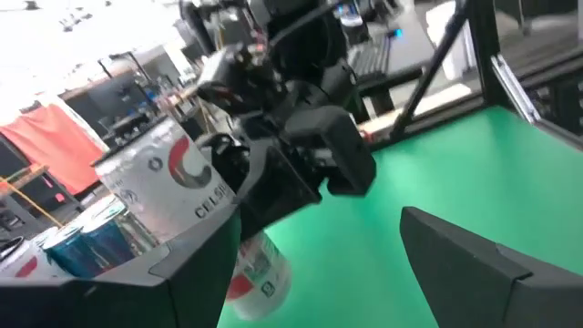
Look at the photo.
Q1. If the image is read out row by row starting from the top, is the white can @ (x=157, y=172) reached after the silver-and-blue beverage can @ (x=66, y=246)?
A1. No.

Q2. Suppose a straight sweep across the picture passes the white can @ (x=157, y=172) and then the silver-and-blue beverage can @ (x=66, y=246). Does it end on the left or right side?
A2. Left.

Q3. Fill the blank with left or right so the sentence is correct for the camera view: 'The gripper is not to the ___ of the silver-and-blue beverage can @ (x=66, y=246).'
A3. Left.

